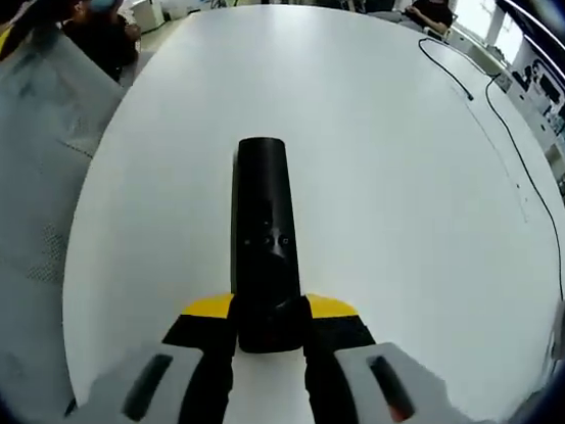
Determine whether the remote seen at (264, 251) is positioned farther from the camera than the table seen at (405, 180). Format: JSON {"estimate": false}
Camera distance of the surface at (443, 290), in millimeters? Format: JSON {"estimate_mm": 129}
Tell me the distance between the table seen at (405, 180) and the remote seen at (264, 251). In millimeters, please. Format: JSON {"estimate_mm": 139}
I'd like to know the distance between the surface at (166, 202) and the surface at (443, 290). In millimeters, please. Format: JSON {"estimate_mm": 236}
